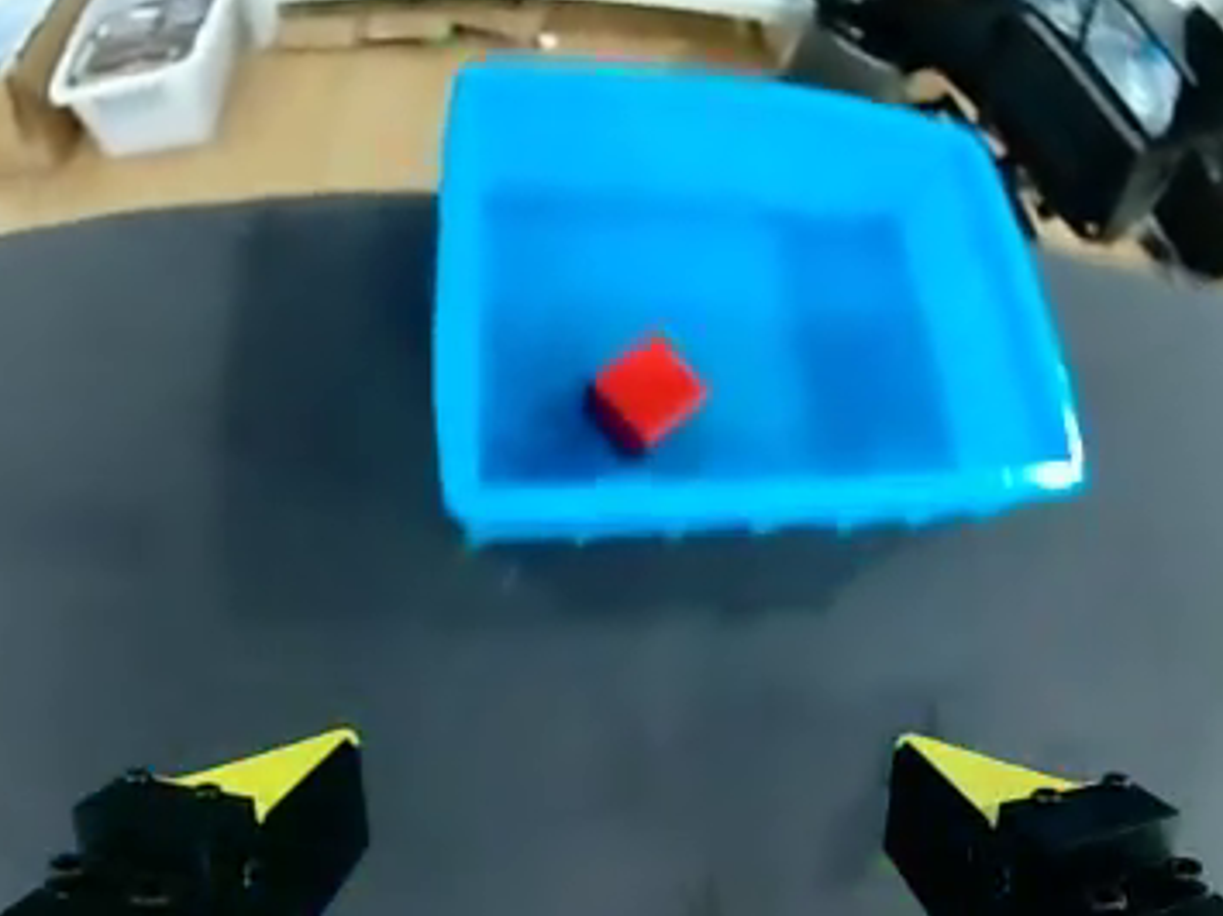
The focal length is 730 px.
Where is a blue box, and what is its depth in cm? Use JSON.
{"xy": [735, 501], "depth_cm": 20.2}
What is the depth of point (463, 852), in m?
0.222
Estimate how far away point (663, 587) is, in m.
0.263
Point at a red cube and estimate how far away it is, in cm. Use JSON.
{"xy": [649, 390], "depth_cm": 25.0}
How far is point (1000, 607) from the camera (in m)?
0.292
